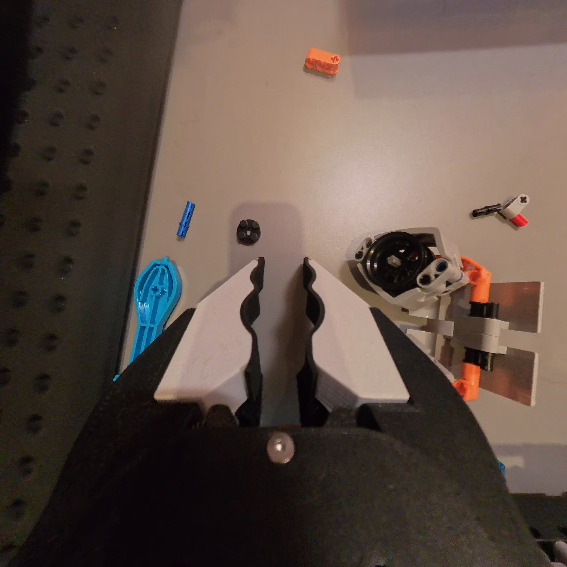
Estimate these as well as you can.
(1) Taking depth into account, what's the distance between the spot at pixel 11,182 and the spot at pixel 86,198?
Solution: 1.8 inches
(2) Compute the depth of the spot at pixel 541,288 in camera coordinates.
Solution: 4.2 inches
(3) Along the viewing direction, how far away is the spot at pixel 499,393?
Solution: 4.5 inches
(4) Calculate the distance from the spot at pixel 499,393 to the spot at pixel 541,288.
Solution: 2.1 inches
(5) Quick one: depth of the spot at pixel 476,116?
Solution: 6.5 inches
